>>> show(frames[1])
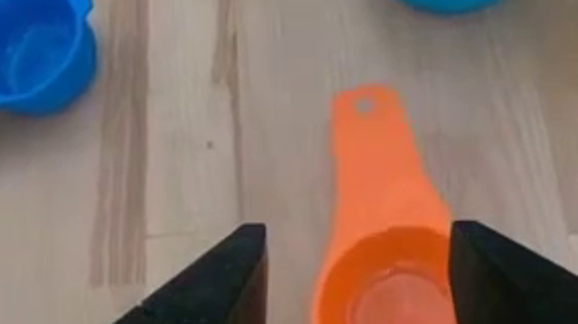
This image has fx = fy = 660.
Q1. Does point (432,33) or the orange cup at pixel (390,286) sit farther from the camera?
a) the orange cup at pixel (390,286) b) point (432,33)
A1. b) point (432,33)

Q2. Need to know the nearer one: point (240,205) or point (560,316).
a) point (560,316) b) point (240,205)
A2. a) point (560,316)

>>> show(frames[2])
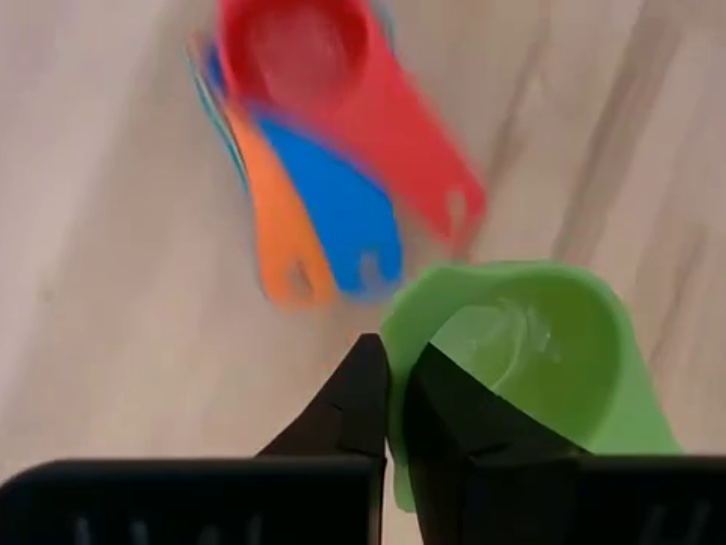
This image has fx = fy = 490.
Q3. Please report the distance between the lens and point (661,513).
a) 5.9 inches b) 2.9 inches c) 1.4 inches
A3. c) 1.4 inches

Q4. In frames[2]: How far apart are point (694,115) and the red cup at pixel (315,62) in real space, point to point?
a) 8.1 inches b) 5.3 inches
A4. a) 8.1 inches

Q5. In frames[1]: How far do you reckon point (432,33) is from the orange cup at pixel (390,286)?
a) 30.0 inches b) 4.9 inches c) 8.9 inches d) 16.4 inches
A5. b) 4.9 inches

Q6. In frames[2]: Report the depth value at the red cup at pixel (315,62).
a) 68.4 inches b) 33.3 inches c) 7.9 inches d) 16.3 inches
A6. c) 7.9 inches

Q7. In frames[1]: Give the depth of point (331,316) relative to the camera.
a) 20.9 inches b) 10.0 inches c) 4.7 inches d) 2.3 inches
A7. b) 10.0 inches

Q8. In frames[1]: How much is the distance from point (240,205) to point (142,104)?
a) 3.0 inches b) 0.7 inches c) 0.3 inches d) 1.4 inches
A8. a) 3.0 inches

